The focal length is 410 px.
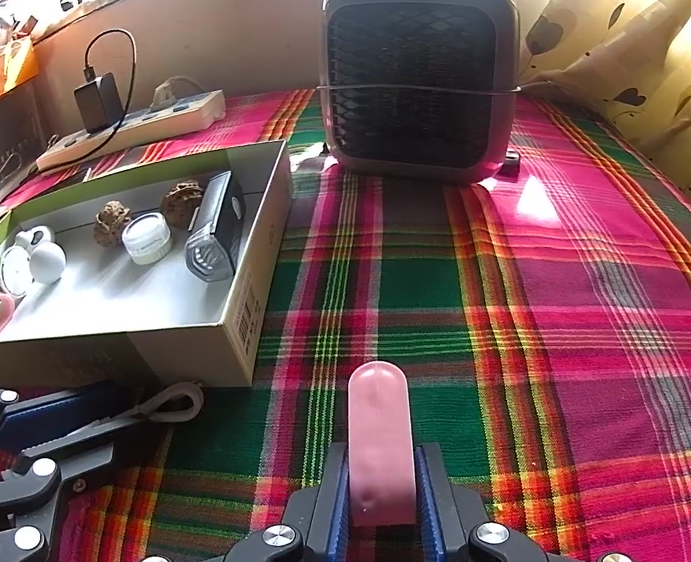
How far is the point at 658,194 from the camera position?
25.3cm

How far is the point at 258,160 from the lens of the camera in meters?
0.24

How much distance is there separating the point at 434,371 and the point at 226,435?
0.258ft

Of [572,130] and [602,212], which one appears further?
[572,130]

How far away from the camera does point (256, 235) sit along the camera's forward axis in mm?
164

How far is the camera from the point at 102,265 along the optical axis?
221mm

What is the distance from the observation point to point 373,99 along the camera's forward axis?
22.2cm

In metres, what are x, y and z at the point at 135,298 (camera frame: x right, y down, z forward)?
(-0.109, 0.005, 0.193)

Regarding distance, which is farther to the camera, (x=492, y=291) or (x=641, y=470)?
(x=492, y=291)

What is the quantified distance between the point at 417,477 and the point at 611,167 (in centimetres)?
31.5

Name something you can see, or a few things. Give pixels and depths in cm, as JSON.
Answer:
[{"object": "pink clipper", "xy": [379, 439], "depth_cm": 10.3}, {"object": "table", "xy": [583, 339], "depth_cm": 15.0}, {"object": "box", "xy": [249, 299], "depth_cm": 15.4}]

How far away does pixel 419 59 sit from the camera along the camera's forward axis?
0.653ft

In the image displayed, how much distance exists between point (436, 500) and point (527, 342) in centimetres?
9.0

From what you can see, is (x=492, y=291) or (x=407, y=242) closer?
(x=492, y=291)

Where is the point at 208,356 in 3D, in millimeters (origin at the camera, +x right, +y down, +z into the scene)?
(-47, 24, 134)

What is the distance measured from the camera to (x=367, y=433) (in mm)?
105

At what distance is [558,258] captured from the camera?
0.19m

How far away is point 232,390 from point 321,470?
0.05 m
